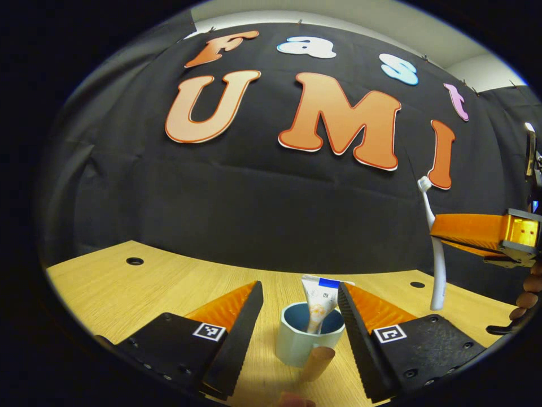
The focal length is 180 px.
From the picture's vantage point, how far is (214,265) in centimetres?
54.1

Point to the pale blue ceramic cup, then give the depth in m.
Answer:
[307,339], 0.148 m

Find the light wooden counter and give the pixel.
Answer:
(174, 285)

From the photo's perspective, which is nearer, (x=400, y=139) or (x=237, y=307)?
(x=237, y=307)

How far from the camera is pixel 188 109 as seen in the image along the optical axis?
1.696 ft

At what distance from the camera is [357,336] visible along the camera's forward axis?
0.068 metres

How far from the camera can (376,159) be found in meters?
0.486

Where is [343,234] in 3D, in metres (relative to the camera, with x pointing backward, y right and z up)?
(-0.534, 0.229, -0.112)

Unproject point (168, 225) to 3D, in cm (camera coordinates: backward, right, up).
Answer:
(-55.2, -35.9, -8.1)

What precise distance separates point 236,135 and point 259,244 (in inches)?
15.09

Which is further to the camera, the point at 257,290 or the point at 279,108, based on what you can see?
the point at 279,108

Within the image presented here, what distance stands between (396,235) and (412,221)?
94mm

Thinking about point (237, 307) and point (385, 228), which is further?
point (385, 228)

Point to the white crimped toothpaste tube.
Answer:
(318, 302)

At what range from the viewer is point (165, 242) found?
56.1 centimetres

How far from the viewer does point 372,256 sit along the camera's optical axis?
53.1 cm

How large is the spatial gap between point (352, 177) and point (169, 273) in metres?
0.639

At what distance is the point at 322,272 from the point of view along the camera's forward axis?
550mm

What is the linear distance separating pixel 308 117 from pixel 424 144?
458 mm

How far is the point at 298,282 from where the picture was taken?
49.5 cm
